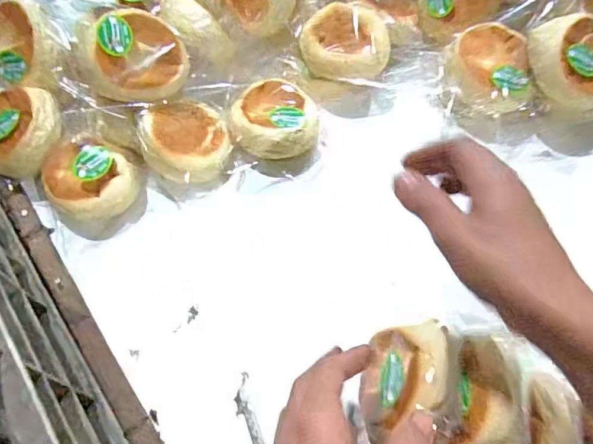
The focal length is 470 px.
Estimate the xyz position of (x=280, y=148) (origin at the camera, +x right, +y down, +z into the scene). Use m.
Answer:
(-0.016, -0.074, 0.474)

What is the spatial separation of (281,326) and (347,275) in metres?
0.079

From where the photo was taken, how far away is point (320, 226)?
0.466m

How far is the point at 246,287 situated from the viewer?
0.435 metres

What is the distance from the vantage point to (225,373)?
0.397 meters

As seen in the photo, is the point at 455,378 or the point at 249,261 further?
the point at 249,261

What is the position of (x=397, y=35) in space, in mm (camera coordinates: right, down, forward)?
(112, -208, 525)

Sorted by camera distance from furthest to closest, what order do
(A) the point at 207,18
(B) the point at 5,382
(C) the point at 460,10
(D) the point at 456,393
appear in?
(C) the point at 460,10 > (A) the point at 207,18 > (D) the point at 456,393 > (B) the point at 5,382

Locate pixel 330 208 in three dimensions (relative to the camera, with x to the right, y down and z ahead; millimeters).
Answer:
(34, -14, 473)

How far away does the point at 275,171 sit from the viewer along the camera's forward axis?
1.581ft

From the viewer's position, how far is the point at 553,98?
46.6cm

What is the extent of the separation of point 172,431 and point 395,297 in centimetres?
21.6

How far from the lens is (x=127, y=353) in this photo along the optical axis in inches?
15.99

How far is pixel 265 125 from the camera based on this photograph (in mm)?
471

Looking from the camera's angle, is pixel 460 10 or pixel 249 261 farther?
pixel 460 10

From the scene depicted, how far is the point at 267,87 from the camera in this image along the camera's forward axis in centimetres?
50.1

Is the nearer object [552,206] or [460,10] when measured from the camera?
[552,206]

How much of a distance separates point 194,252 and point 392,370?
0.714ft

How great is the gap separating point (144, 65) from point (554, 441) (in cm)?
44.5

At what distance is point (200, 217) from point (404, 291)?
0.691ft

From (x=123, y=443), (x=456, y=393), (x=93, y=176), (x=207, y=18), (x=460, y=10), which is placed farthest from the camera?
(x=460, y=10)

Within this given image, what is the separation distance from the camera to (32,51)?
1.580ft

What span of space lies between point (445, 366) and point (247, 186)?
261 mm
